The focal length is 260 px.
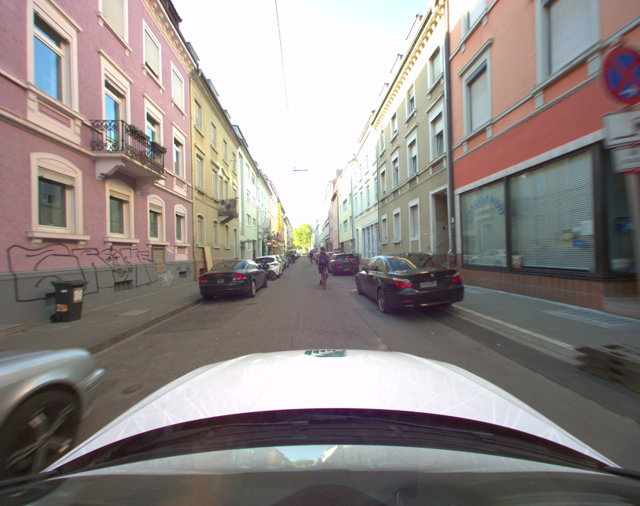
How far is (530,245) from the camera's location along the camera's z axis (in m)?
6.83

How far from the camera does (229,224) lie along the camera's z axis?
20.9 meters

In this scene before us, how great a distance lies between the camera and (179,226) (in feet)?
43.4

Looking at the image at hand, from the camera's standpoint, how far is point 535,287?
657 cm

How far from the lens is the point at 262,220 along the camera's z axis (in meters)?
38.3

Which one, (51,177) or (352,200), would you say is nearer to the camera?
(51,177)

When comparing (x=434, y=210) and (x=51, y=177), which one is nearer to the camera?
(x=51, y=177)

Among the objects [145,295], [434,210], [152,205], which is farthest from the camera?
[434,210]

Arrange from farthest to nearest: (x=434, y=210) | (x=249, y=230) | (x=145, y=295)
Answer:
(x=249, y=230)
(x=434, y=210)
(x=145, y=295)

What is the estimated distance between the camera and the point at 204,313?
699cm

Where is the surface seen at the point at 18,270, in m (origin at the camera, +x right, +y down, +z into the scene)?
(-6.29, 0.36, 5.42)

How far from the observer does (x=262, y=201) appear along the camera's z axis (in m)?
39.2

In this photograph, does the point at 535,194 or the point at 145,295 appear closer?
the point at 535,194

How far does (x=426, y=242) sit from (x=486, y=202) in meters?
4.13

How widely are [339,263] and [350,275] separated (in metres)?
1.18

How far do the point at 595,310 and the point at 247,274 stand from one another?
895 cm

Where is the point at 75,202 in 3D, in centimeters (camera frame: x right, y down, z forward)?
(-653, -134, 692)

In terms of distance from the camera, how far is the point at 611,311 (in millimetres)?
4944

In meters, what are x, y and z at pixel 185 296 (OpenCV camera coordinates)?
(-4.91, 1.55, 9.45)

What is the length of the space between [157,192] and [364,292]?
939 cm

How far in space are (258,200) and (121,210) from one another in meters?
26.9

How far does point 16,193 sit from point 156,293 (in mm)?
5343

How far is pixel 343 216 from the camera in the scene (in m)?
36.5
